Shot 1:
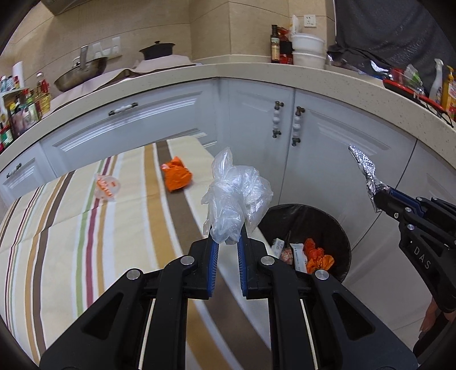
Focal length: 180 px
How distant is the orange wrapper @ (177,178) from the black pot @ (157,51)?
about 81.6 centimetres
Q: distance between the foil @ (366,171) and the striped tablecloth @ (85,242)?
about 37.4 centimetres
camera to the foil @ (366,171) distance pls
about 14.7 centimetres
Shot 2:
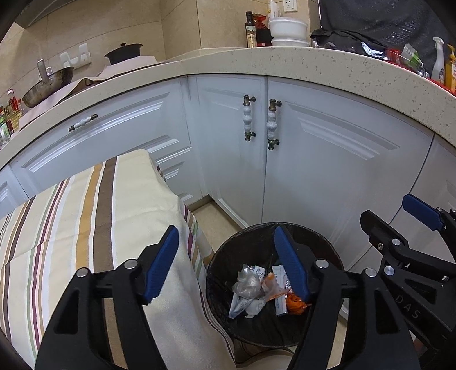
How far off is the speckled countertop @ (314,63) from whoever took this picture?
about 20.5 centimetres
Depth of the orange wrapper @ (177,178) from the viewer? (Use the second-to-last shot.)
about 24.9 centimetres
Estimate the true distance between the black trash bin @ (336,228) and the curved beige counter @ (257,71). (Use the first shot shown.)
about 50.8 centimetres
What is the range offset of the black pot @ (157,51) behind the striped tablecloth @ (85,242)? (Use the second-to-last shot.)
about 45.8 centimetres
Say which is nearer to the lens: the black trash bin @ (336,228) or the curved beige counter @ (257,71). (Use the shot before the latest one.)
the black trash bin
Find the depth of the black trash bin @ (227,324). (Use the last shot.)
about 23.2 centimetres
